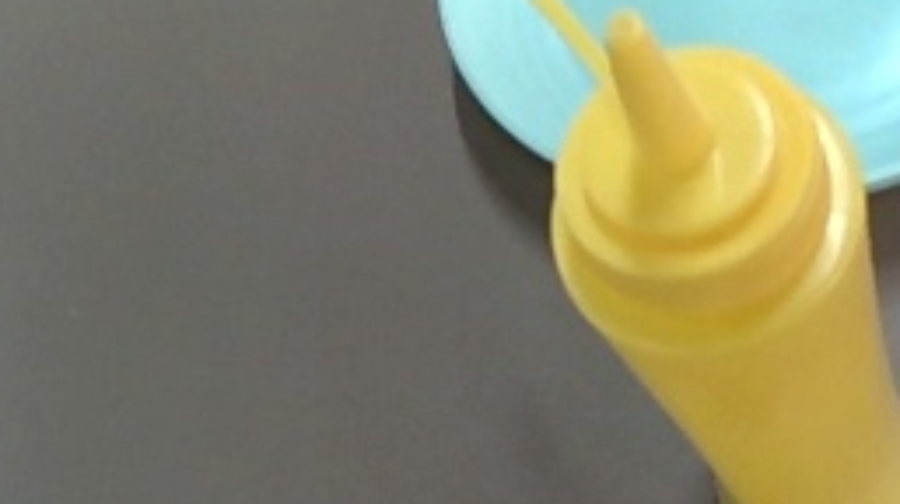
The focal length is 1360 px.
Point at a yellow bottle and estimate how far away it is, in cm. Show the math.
Position in the image: (740, 309)
Edge pixels: (558, 262), (851, 147)
Apparent size = sqrt((851 - 558)^2 + (262 - 147)^2) = 315 px
Real size ≈ 4.5 cm
Depth = focal length * real size / apparent size = 1360 * 4.5 / 315 = 19.4 cm
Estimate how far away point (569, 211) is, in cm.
19.0
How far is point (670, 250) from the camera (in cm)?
18.2
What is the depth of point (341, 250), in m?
0.387
